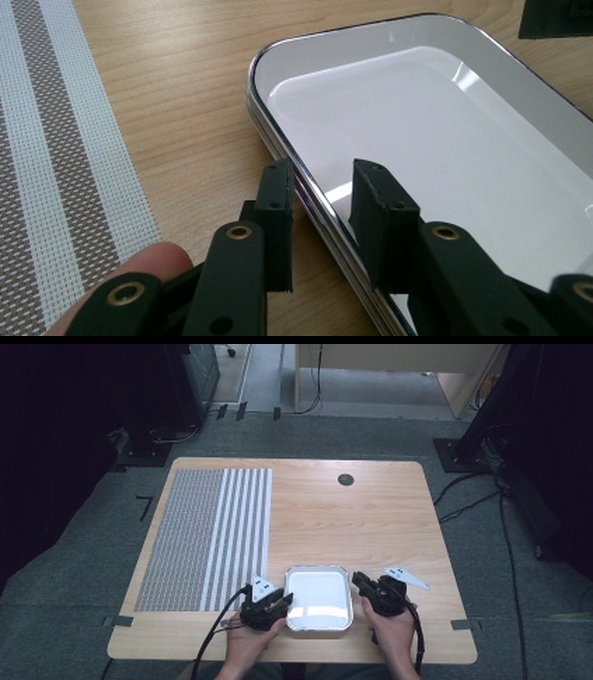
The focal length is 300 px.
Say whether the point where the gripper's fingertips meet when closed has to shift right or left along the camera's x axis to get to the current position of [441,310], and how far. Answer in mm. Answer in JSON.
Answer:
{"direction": "right", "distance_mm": 18}

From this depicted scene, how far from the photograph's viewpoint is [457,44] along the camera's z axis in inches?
7.26

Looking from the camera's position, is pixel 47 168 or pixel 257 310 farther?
pixel 47 168

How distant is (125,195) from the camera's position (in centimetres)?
11.4

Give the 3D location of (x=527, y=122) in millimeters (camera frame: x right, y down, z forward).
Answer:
(135, -27, 176)

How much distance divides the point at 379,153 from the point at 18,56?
0.556ft

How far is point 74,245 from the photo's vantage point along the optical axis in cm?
10.2

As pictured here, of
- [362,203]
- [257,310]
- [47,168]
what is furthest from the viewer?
[47,168]

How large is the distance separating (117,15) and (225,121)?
9.1 cm

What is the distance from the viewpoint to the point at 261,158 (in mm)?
136

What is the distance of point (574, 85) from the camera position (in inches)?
9.21

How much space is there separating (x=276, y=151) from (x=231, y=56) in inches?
3.48

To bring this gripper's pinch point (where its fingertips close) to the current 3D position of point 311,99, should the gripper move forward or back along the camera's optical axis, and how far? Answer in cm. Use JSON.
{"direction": "forward", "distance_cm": 3.3}

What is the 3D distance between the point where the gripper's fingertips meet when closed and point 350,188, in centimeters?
1.6

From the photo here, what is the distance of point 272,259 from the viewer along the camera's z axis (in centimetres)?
7.3

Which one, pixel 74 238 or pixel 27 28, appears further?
pixel 27 28

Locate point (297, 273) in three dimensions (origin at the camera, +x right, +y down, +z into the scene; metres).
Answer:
(0.000, 0.040, 0.114)

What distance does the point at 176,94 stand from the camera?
144 millimetres

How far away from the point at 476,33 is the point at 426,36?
1.04 inches

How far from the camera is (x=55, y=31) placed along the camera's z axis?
5.82 inches

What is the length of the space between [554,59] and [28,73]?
35.5cm

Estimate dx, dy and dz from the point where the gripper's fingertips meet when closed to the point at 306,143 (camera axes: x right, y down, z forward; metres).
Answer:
(-0.005, -0.018, 0.017)

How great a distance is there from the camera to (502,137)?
171mm

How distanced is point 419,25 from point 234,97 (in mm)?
116

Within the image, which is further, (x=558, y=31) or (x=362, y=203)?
(x=558, y=31)

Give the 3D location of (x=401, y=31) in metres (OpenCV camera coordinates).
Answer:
(0.060, -0.078, 0.171)

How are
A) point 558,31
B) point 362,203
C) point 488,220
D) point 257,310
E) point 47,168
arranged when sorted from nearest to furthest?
point 257,310 → point 362,203 → point 47,168 → point 488,220 → point 558,31
